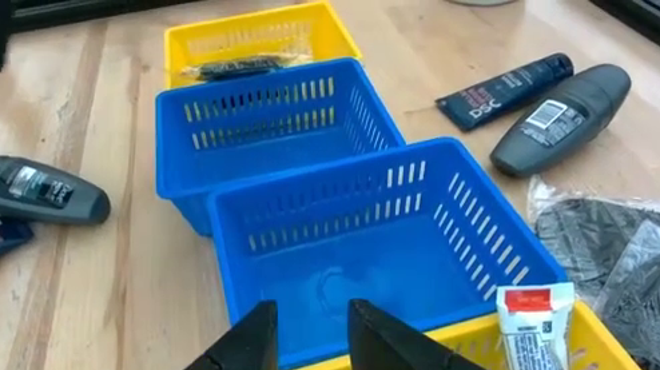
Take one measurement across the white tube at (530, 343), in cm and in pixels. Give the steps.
Actual size ~ 2.6 cm
Edges: (504, 343), (567, 343)
Size in the image = 567 - 504 = 63 px
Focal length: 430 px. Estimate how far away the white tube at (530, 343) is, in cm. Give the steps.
Depth = focal length * actual size / size in the image = 430 * 2.6 / 63 = 17.7 cm
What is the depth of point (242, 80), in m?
0.321
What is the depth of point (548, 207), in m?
0.278
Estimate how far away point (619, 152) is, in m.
0.314
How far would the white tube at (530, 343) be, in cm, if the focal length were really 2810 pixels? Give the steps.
Depth = focal length * actual size / size in the image = 2810 * 2.6 / 63 = 116.0 cm
